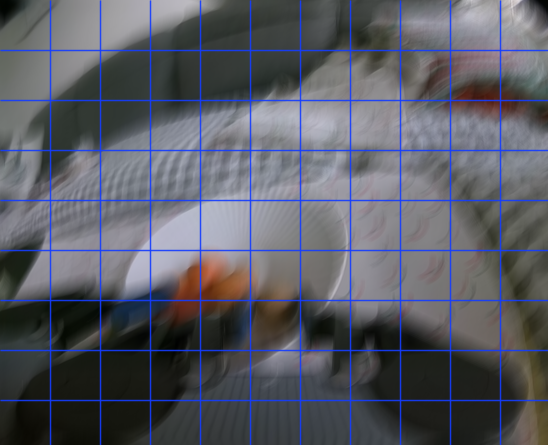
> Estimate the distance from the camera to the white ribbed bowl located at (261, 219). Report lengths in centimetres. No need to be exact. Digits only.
28
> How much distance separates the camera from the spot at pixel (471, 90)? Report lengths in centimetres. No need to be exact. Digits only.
36
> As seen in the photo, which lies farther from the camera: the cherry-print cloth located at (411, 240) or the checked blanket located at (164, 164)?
checked blanket
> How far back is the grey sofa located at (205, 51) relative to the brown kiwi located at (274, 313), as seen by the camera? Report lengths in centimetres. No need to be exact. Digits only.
55
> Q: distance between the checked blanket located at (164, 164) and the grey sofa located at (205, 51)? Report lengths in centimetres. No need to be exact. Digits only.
57
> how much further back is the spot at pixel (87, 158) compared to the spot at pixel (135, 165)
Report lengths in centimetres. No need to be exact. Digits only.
14
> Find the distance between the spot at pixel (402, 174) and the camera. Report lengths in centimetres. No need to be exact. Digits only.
28
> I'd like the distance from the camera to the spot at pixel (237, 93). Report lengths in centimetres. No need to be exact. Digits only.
72
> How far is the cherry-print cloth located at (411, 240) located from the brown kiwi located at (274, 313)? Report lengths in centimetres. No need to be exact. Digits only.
16
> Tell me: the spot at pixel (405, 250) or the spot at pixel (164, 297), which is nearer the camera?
spot at pixel (164, 297)
